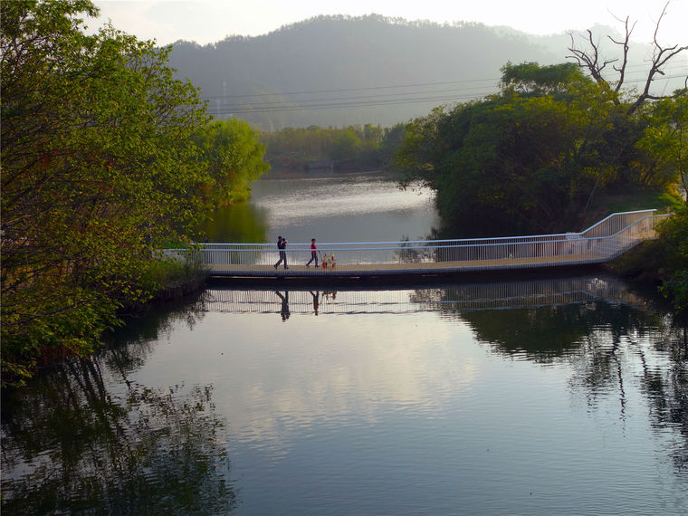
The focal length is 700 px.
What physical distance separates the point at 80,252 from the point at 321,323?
9484mm

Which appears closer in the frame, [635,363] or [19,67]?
[19,67]

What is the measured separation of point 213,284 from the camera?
29266 millimetres

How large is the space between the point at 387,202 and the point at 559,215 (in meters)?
24.2

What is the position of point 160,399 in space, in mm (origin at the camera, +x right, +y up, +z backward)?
(-4162, -3216, -15812)

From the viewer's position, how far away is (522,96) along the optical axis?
4403 centimetres

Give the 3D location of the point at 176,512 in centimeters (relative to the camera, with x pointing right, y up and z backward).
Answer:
(-262, -398, -1088)

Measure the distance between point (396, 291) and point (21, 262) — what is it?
1559cm

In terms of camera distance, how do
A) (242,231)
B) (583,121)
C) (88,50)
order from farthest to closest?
(242,231) > (583,121) > (88,50)

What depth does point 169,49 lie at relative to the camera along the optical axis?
21.1 m

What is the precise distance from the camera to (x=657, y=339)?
1936 centimetres

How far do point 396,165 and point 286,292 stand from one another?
85.8 ft

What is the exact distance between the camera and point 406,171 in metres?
51.4

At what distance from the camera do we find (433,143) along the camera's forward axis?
48.5m

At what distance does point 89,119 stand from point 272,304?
443 inches

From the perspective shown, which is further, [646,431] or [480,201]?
[480,201]

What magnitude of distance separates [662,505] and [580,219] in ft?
92.3

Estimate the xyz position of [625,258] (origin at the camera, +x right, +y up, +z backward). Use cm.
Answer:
(1124, -2, -2786)

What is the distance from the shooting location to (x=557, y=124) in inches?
1481

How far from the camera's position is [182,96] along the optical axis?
20656 millimetres

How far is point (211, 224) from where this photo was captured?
51.1m

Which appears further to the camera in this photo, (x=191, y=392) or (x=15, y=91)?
(x=191, y=392)

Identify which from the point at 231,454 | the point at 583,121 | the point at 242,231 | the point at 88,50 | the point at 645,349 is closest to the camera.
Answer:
the point at 231,454
